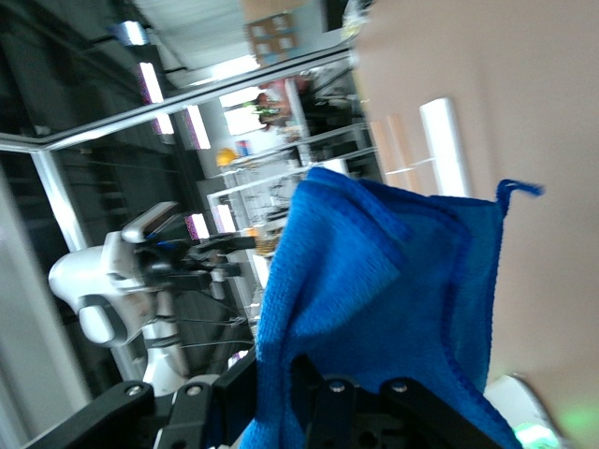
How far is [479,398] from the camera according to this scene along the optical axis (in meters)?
0.129

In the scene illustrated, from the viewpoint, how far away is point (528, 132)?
18.47 inches

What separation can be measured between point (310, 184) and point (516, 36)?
1.532ft

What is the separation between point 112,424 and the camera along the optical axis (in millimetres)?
97

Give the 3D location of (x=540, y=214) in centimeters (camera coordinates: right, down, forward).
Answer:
(32.7, -1.6, 49.2)

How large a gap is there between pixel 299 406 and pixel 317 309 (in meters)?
0.031

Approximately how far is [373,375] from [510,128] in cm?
49.1

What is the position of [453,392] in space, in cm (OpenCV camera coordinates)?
(5.5, 6.1, 13.1)

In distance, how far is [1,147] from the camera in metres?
1.072

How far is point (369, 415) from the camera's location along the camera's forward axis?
102mm

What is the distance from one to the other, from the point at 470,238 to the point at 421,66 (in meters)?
0.673

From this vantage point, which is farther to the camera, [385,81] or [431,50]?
[385,81]

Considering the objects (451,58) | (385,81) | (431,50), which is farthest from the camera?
(385,81)

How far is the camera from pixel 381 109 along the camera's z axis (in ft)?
3.424

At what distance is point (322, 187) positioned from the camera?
0.418 feet

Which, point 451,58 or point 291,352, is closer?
point 291,352

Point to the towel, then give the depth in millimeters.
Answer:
(393, 299), 137 millimeters

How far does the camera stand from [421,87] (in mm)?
737
